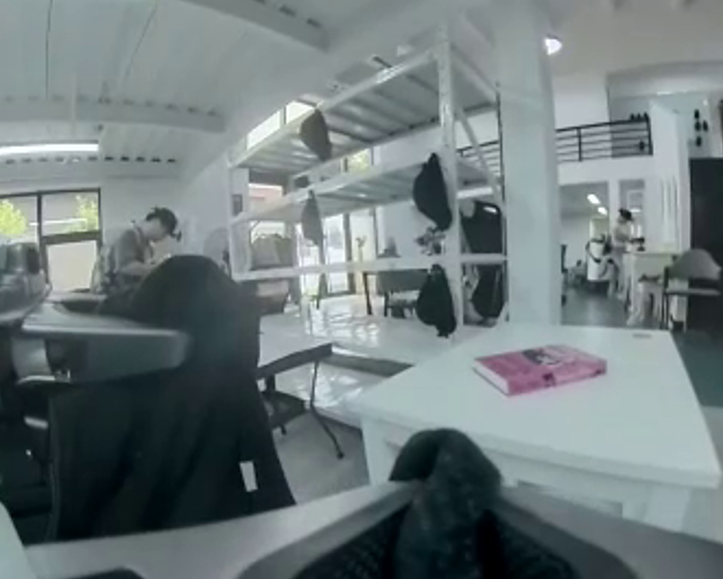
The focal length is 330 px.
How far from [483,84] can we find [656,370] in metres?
1.49

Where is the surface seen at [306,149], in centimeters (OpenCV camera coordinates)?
(-39.3, -94.3, 223.7)

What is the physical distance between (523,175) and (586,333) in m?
0.84

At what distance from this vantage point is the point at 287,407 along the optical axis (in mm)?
1688

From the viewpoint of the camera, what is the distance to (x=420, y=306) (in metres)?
1.25

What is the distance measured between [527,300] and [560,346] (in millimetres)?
800

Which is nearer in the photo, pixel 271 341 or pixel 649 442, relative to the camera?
pixel 649 442

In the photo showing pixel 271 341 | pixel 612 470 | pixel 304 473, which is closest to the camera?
pixel 612 470

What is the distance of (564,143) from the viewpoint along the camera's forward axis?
5.71m

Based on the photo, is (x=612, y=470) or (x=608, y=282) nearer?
(x=612, y=470)

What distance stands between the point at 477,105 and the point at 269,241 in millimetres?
5010

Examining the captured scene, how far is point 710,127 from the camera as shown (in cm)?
390.0

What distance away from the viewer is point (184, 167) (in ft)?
16.54

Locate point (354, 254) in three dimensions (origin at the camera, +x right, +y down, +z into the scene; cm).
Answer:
(-15.9, -79.5, 765.0)

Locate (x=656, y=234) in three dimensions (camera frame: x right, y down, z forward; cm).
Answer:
(420.0, -92.8, 355.5)

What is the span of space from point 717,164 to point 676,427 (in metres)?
6.84

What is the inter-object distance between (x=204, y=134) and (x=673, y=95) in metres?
8.40

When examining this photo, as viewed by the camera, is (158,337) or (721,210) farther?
(721,210)

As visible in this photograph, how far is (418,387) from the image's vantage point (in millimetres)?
621

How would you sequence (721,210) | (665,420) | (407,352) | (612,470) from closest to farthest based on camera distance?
(612,470)
(665,420)
(407,352)
(721,210)

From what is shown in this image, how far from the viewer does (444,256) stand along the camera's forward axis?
1.20 m

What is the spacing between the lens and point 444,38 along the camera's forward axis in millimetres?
1110

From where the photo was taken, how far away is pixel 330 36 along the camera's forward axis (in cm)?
232.9
